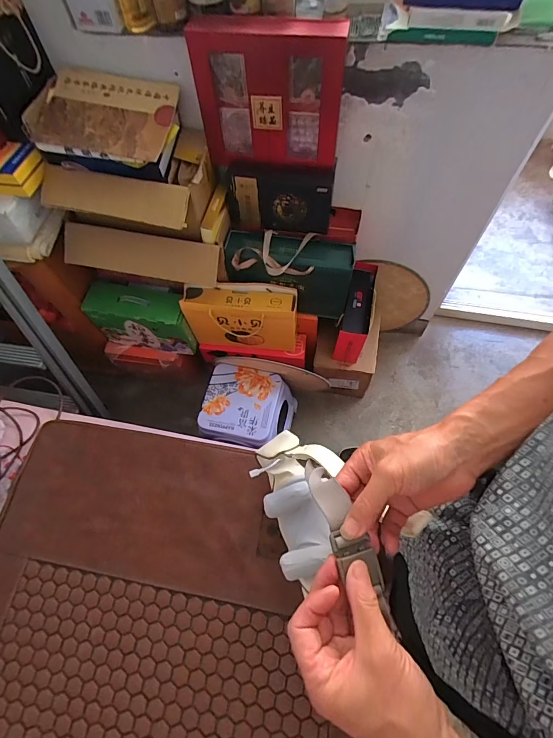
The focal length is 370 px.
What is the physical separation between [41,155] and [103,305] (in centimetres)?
42.2

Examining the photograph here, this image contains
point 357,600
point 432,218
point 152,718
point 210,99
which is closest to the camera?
point 357,600

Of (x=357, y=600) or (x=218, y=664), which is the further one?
(x=218, y=664)

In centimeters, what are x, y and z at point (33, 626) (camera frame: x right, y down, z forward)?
(-46.4, 49.1, 70.1)

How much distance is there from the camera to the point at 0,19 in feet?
2.459

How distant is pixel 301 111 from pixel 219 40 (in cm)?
21.3

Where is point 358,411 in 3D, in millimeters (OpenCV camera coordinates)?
(333, 174, 1502)

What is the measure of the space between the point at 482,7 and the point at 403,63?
148mm

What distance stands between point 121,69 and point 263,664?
131.0cm

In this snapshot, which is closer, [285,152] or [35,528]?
[35,528]

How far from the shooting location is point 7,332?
1366 mm

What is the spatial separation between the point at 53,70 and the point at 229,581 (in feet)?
3.969

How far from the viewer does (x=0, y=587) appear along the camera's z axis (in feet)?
2.399

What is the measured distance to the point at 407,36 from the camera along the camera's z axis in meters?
0.735

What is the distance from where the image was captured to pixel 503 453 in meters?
0.335

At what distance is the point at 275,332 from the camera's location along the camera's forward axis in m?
1.206

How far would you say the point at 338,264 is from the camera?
102.5cm

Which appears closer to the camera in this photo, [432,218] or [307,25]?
[307,25]

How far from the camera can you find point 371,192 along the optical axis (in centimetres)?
105.4

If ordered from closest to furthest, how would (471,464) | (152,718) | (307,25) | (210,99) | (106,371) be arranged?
(471,464) → (152,718) → (307,25) → (210,99) → (106,371)

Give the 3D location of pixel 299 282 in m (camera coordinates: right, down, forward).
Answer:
(0.066, -0.256, 1.095)

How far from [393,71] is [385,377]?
1.031m

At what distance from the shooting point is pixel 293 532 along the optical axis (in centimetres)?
68.8
